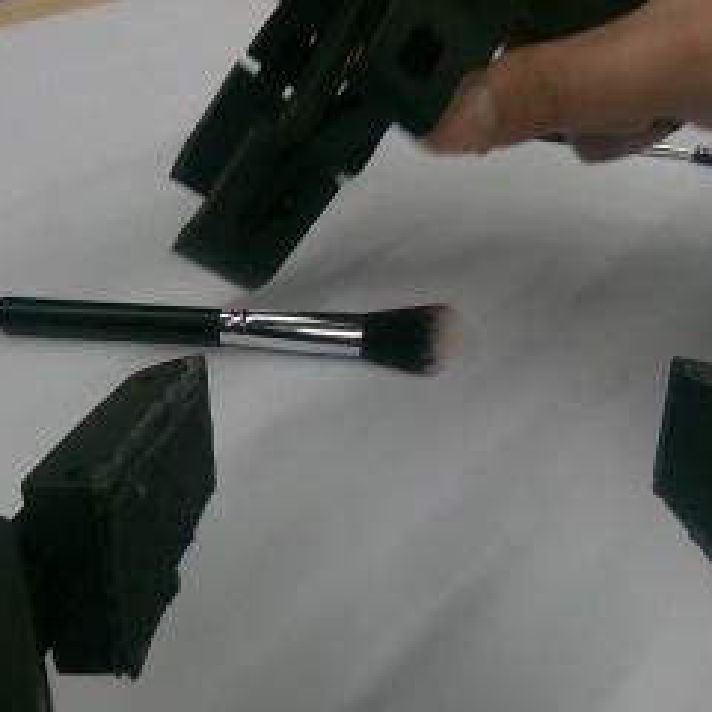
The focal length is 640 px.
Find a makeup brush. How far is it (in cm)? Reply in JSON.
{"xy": [404, 336], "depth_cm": 21.5}
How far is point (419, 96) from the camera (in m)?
0.131
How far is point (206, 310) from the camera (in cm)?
21.0
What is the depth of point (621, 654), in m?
0.154
